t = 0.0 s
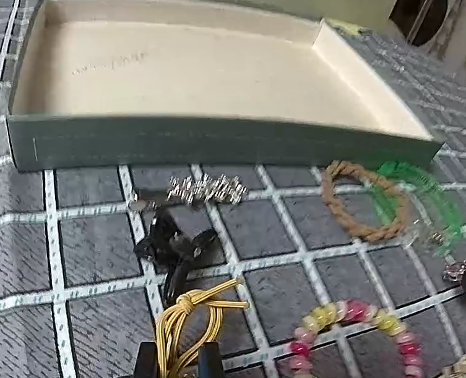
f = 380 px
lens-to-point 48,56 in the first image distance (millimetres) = 256
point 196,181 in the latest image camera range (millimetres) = 202
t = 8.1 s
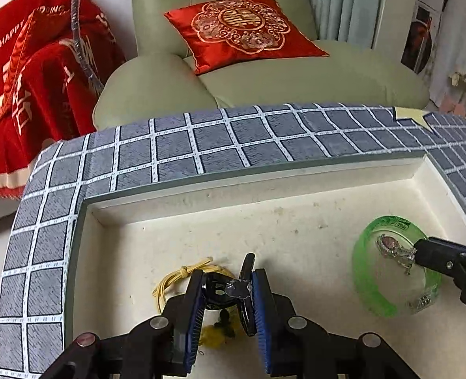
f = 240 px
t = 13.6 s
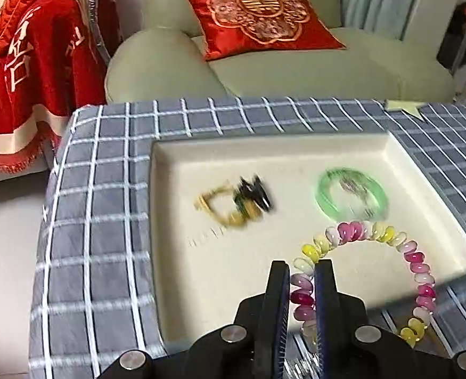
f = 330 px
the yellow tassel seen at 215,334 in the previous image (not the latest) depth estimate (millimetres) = 111
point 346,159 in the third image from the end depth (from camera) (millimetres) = 247
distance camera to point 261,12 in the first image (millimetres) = 368
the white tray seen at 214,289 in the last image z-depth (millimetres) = 253
